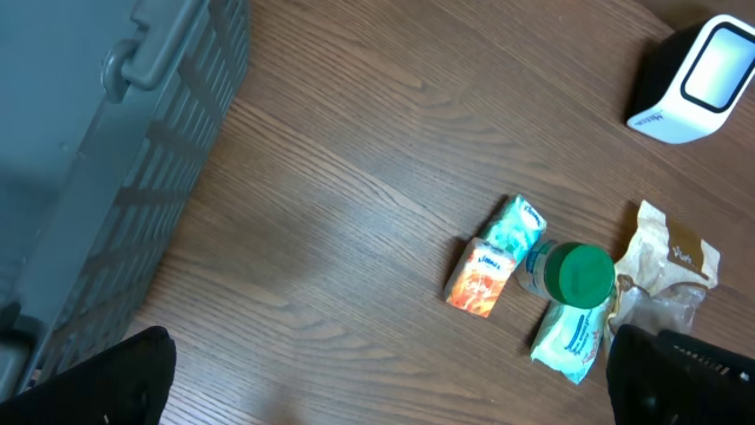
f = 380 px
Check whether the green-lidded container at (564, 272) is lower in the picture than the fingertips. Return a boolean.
False.
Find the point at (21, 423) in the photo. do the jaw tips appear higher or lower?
Higher.
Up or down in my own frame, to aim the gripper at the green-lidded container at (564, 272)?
Down.
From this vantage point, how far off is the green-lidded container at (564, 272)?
0.376 m.
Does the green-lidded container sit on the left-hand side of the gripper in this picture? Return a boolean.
False
